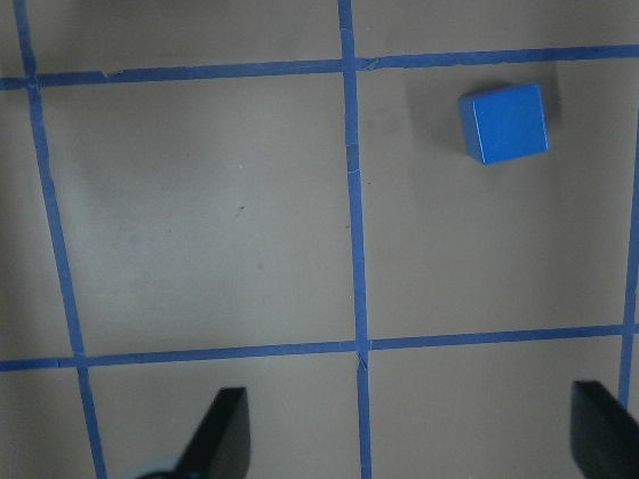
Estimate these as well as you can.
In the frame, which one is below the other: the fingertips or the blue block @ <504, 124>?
The fingertips.

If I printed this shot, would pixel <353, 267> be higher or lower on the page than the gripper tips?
Higher.

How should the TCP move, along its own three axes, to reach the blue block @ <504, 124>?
8.6 cm right; 9.0 cm up; 23.1 cm forward.

